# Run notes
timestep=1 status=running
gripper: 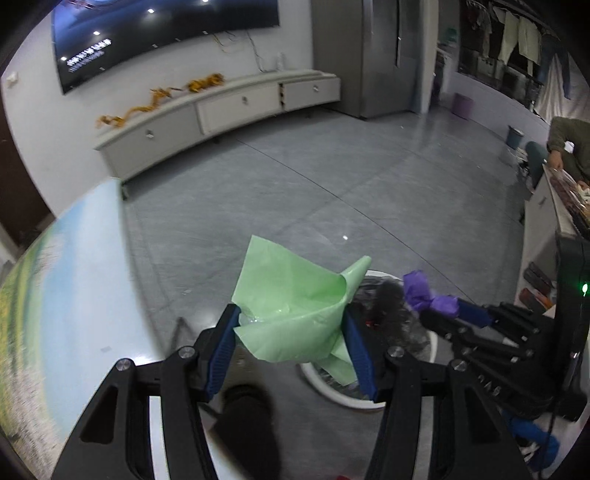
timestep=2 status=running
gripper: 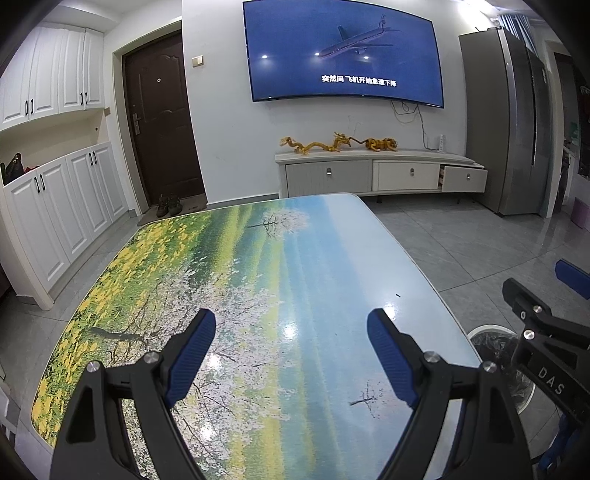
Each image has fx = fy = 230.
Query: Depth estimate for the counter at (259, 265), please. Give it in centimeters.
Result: 33.0 cm
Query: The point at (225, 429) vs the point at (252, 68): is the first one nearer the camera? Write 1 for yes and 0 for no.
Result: 1
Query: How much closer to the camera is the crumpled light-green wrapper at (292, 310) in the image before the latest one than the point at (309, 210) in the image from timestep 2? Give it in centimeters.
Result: 36.8 cm
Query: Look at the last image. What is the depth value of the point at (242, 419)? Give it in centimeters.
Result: 14.6 cm
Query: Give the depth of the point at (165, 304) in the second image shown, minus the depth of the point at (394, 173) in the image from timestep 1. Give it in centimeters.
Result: -80.9 cm
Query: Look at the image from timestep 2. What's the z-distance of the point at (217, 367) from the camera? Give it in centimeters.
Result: 19.2 cm
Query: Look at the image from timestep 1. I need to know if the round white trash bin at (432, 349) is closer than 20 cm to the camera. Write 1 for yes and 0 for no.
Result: 0
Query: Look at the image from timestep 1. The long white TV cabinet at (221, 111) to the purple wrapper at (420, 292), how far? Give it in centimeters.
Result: 143.1 cm
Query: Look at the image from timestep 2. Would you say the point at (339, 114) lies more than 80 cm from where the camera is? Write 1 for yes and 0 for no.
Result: 1
